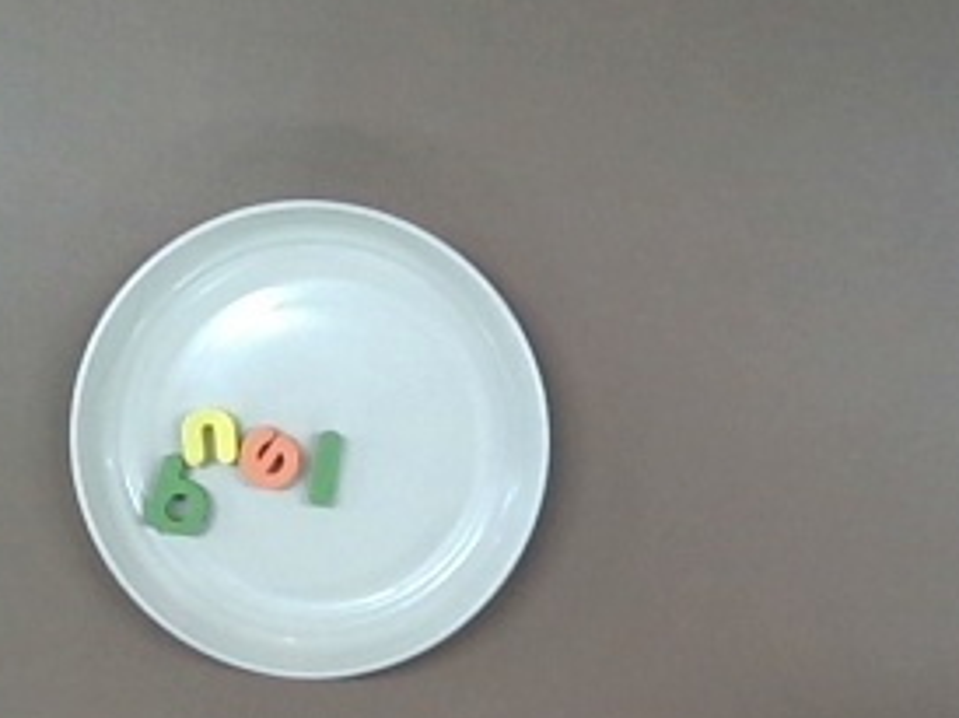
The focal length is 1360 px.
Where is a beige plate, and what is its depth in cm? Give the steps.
Location: (386, 579)
Edge pixels: (68, 439), (551, 439)
Size in the image = 551 - 68 = 483 px
Actual size ≈ 20.0 cm
Distance from the camera = focal length · actual size / size in the image = 1360 · 20.0 / 483 = 56.3 cm
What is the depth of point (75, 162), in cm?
57.1
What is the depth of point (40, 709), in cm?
60.4
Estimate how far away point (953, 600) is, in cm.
59.7
